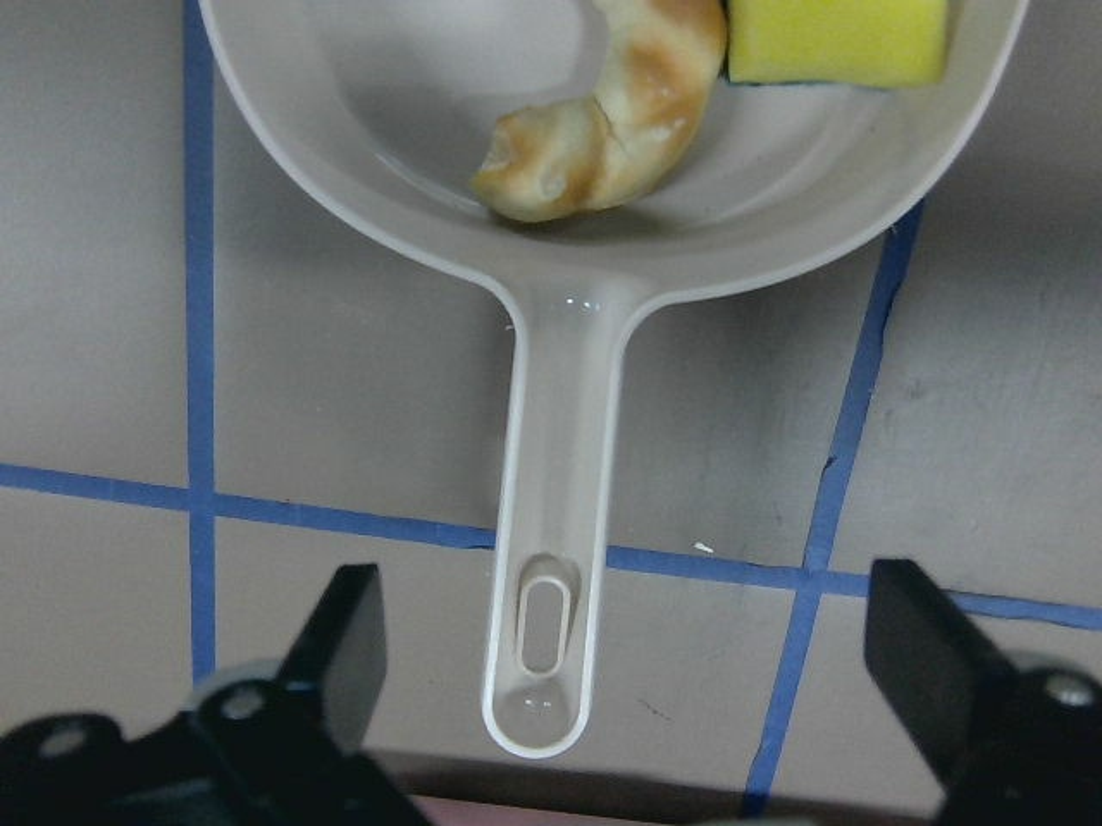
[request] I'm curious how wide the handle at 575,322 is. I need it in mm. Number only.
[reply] 31
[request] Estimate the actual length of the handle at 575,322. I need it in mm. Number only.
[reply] 141
